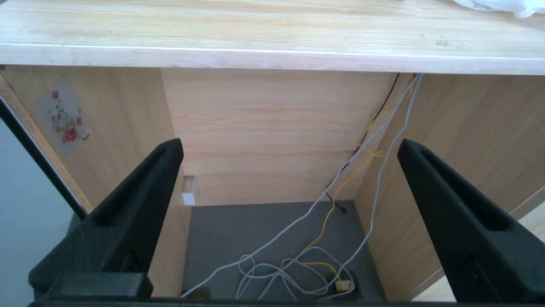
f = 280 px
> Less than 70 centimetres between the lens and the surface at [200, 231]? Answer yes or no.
no
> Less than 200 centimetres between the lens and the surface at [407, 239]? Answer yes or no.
yes
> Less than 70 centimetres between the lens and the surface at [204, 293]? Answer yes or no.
no
